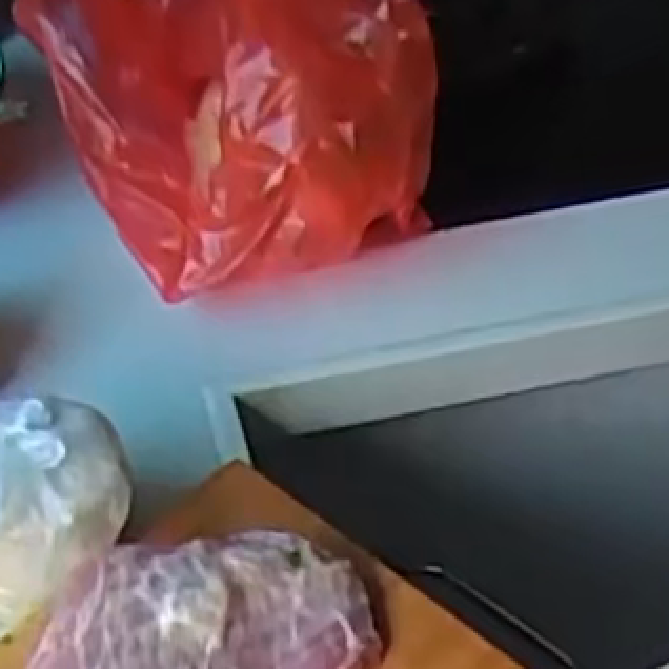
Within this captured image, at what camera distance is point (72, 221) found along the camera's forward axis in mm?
710

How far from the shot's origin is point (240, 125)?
0.663m

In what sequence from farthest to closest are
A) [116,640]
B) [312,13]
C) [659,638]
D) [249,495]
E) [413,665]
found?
[659,638] → [312,13] → [249,495] → [413,665] → [116,640]

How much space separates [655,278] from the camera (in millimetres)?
726

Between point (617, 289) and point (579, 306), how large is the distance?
0.027 m

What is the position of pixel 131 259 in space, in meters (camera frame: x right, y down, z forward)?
(-0.115, -0.042, 0.693)

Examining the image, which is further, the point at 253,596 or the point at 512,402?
the point at 512,402

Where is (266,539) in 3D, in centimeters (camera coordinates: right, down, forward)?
(-2.9, 8.8, 52.4)

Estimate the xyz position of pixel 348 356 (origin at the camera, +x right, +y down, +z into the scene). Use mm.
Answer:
(7, 12, 674)

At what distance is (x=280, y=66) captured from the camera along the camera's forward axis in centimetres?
66.1

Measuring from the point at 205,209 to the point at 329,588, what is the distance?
0.792 ft

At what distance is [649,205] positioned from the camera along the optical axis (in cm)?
77.0

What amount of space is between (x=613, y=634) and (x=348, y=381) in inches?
17.73

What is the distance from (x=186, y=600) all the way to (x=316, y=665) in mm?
63

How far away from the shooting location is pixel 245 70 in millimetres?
658

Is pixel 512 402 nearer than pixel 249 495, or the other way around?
pixel 249 495

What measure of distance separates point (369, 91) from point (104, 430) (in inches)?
9.46

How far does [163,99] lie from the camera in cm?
79.0

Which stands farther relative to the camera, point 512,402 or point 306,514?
point 512,402

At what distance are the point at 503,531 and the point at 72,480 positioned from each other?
444 mm

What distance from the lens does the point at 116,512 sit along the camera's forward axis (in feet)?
1.711

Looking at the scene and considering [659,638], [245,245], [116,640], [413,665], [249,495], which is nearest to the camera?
[116,640]

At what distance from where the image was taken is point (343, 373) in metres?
0.673
